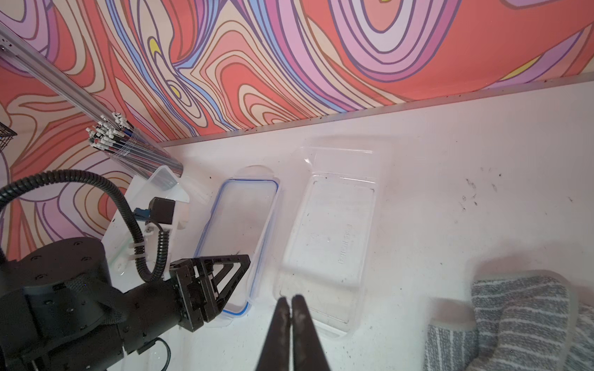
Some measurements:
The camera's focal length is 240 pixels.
Measured from the camera, the closer of point (70, 212) and the bench at (493, 154) is the bench at (493, 154).
The nearer to the camera, of the cloth at (518, 330) and point (427, 205), is the cloth at (518, 330).
Seen from the camera, the uncovered tub at (332, 227) lies at a depth of 401 mm.
